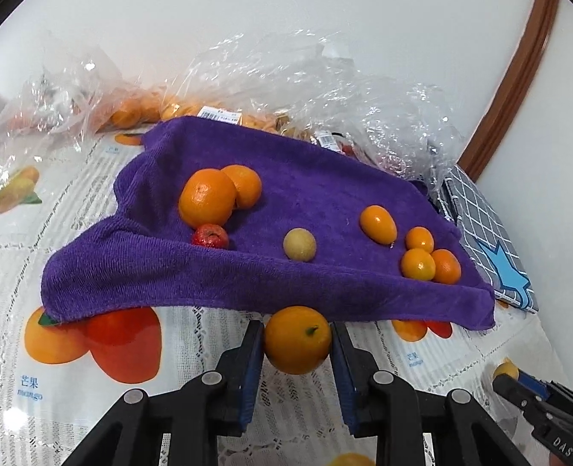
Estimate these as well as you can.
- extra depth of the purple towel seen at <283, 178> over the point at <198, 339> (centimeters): 15.9
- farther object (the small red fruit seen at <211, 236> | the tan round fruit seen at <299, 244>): tan round fruit
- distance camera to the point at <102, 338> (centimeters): 10.2
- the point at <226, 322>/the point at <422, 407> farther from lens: point at <226, 322>
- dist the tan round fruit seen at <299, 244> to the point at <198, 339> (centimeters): 9.2
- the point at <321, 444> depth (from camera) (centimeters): 10.0
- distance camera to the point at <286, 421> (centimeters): 10.6
